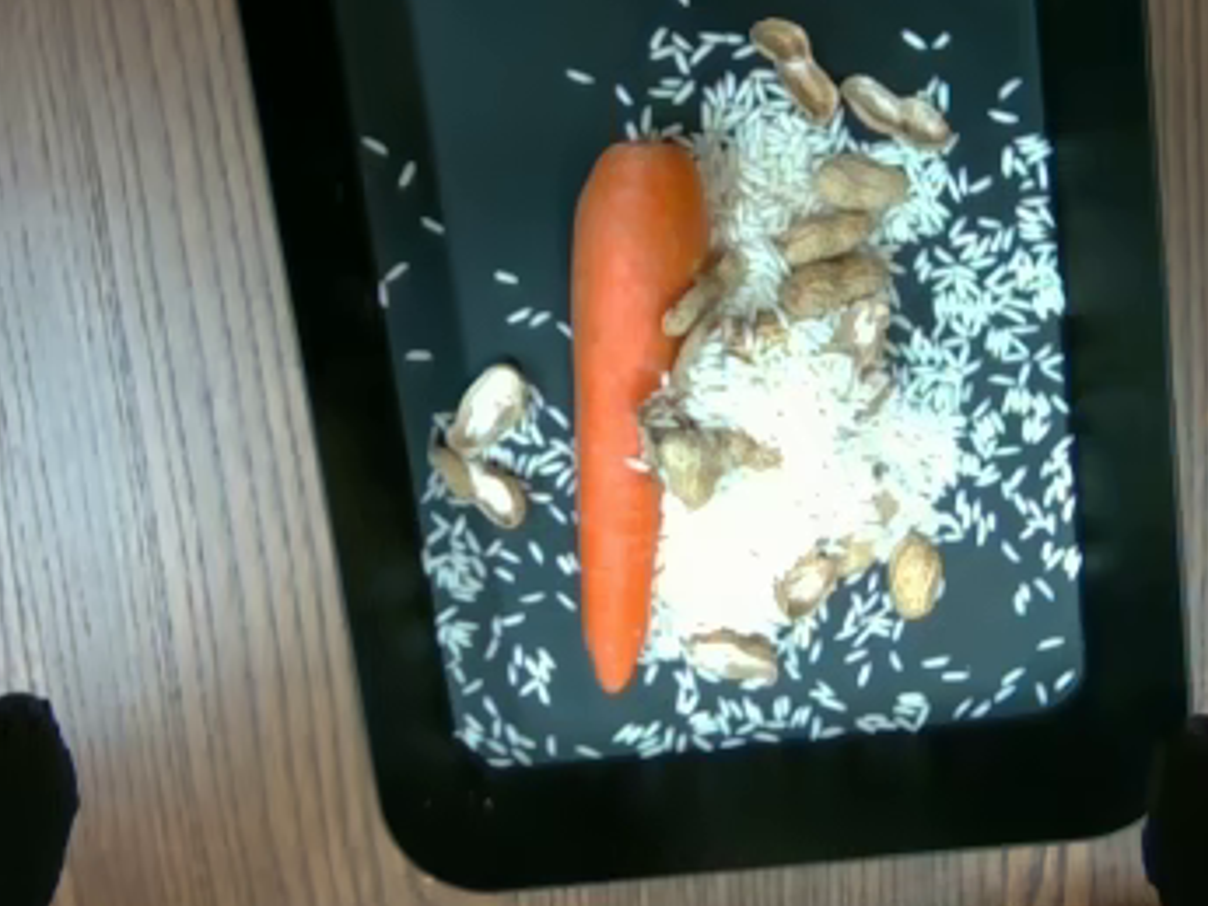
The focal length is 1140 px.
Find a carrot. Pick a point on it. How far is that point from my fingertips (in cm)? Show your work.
Where the fingertips would meet: at (602, 761), depth ≈ 9.5 cm
Carrot: at (646, 222), depth ≈ 25.4 cm
Forward = object depth - fingertip depth = 25.4 - 9.5 = 15.9 cm
Right of the fingertips ≈ 0.8 cm
Down from the fingertips ≈ -6.4 cm
Distance = sqrt(forward^2 + right^2 + down^2) = sqrt(15.9^2 + 0.8^2 + (-6.4)^2) = 17.2 cm
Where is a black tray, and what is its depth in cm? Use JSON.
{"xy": [1024, 778], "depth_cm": 29.0}
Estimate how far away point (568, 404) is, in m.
0.287
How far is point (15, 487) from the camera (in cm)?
30.2
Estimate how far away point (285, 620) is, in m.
0.304
